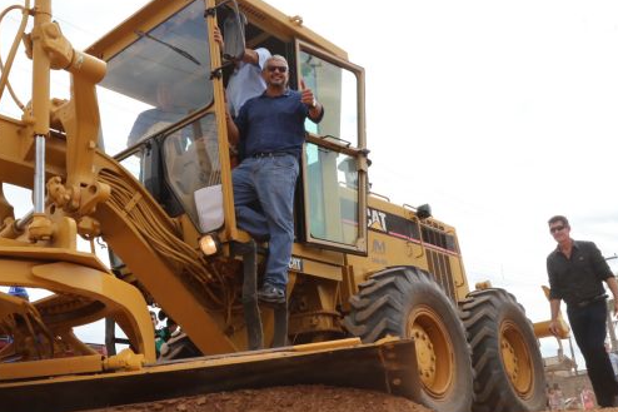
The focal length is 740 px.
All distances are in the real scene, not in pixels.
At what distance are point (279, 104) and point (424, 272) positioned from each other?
1.85 m

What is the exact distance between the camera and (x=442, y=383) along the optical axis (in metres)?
5.67

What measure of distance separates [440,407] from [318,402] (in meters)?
1.87

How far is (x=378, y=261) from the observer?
22.6 ft

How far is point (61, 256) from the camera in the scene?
12.1 feet

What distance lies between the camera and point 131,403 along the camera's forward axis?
378 cm

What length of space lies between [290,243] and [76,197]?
4.64 ft

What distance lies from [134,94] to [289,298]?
2.04 metres

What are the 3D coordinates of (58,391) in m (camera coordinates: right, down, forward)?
(-1.30, 0.96, 3.77)

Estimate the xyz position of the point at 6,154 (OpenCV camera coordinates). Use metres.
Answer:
(-1.82, -0.31, 4.31)

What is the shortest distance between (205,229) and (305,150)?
110cm

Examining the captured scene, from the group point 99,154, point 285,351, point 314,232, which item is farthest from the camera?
point 314,232

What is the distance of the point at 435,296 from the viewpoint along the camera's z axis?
19.0 ft

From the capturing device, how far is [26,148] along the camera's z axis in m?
4.40

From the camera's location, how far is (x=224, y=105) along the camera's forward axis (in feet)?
16.6

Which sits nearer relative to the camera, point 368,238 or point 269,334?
point 269,334

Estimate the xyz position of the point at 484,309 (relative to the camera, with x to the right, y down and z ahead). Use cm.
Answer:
(156, 93, 689)

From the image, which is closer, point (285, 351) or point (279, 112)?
point (285, 351)

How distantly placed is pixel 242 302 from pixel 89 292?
4.84 feet

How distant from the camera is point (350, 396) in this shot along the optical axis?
3.83 metres

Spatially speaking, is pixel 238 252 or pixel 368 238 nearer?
pixel 238 252

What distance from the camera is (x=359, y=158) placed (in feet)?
20.5

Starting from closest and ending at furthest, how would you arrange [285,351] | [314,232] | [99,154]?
[285,351] → [99,154] → [314,232]
